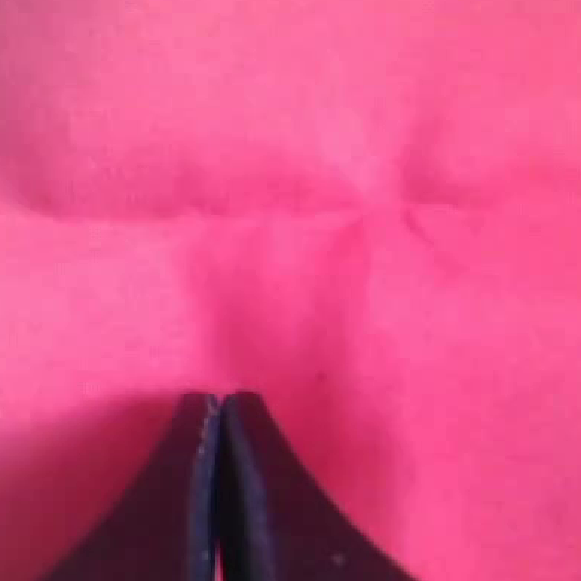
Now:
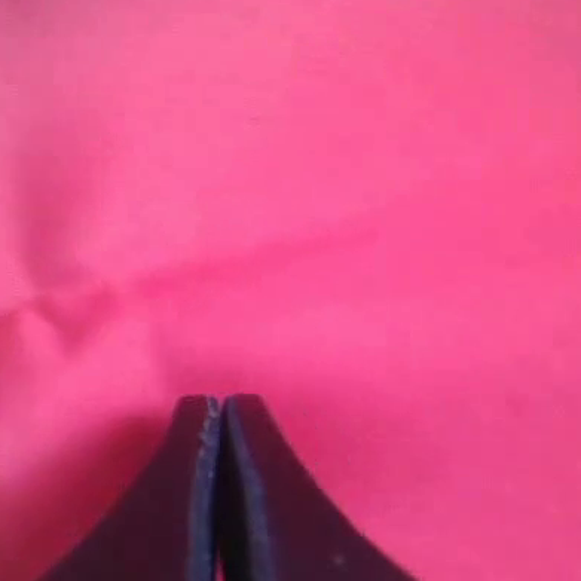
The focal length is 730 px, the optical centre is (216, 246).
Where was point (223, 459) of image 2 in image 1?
on the gripper
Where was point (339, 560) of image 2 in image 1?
on the gripper
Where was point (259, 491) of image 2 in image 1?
on the gripper
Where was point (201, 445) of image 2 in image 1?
on the gripper
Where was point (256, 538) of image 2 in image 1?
on the gripper
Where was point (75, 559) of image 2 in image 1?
on the gripper
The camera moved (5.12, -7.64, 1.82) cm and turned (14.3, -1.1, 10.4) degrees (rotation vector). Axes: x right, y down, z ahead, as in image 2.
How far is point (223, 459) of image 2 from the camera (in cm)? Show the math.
Same point in image 1: it moves with the camera, so can't triangulate
Depth ≈ 9.9 cm
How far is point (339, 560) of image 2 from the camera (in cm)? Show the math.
Same point in image 1: it moves with the camera, so can't triangulate
Depth ≈ 7.2 cm
